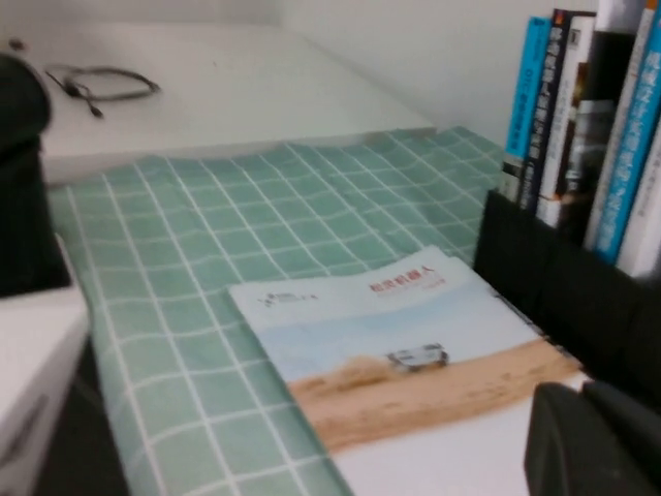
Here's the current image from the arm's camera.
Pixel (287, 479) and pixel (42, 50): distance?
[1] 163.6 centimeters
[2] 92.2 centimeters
[2] 92.2 centimeters
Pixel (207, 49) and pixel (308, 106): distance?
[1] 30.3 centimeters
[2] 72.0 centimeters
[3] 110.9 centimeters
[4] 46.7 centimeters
[1] 30.3 centimeters
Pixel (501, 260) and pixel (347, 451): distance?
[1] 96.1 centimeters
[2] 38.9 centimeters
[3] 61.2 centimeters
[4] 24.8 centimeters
[4] 24.8 centimeters
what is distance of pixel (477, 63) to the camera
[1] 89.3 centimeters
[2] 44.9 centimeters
[1] 89.3 centimeters
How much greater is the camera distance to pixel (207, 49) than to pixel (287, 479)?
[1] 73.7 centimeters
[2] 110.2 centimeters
[1] 73.7 centimeters
